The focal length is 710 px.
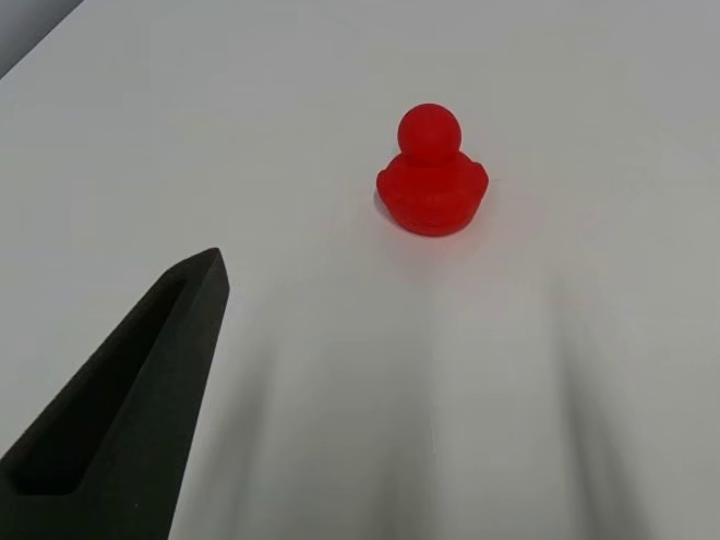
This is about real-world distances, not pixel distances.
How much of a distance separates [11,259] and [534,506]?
228 mm

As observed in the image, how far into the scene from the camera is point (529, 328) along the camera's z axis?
0.246 meters

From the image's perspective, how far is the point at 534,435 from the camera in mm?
211

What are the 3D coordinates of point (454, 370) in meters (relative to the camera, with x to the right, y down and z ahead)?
(0.032, 0.034, 0.235)

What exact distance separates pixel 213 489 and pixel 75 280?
0.119 meters

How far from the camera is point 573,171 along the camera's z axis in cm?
32.1

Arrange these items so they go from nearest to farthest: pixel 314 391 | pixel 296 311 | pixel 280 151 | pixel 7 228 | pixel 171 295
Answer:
pixel 171 295 → pixel 314 391 → pixel 296 311 → pixel 7 228 → pixel 280 151

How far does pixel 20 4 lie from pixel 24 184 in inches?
7.83

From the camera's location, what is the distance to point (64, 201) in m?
0.331

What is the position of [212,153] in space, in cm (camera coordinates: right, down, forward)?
(-7.0, -5.6, 35.5)

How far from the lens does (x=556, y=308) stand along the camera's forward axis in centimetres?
25.3

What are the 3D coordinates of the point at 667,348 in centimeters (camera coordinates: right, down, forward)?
(10.7, 2.7, 23.2)

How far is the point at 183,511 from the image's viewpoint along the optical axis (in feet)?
0.670

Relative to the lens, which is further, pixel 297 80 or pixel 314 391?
pixel 297 80

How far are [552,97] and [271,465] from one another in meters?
0.259

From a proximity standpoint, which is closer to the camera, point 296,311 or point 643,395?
point 643,395

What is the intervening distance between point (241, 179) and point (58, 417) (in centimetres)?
25.6

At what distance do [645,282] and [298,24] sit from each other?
0.309 meters

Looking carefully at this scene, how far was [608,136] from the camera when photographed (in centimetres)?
34.1

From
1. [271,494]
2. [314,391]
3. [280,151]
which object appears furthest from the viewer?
[280,151]

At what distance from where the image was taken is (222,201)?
1.057 ft

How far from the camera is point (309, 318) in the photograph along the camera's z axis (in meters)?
0.260

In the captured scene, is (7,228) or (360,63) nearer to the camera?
(7,228)
